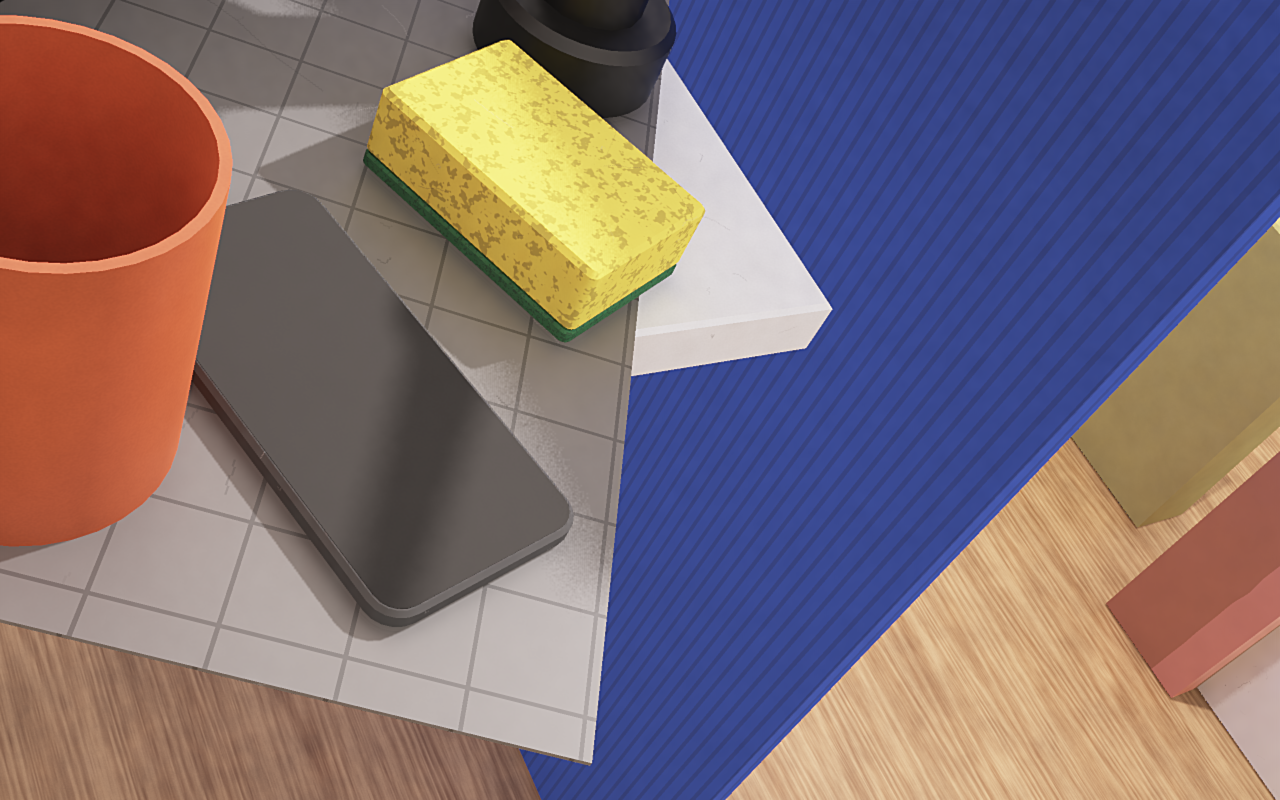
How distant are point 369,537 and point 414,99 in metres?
0.167

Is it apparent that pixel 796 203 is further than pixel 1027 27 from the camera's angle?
Yes

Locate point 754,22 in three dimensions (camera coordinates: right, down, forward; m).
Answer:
(0.076, -0.252, 0.936)

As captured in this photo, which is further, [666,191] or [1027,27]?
[1027,27]

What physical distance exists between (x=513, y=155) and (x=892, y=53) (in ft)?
1.362

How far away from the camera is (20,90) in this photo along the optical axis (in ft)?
1.165

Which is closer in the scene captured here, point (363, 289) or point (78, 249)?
point (78, 249)

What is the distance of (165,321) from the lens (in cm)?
33.3

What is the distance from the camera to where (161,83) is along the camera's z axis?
0.350 meters

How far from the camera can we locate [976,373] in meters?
0.815

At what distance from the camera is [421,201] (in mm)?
501

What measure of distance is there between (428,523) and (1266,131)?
448 millimetres

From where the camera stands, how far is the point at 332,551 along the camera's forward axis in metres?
0.396

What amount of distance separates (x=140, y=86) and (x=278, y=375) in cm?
10.3

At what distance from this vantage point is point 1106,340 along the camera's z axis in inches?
28.93

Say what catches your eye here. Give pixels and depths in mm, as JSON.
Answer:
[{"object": "sponge", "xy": [531, 186], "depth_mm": 481}]

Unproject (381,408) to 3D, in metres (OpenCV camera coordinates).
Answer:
(-0.080, 0.003, 0.433)

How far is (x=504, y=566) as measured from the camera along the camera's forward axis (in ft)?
1.358
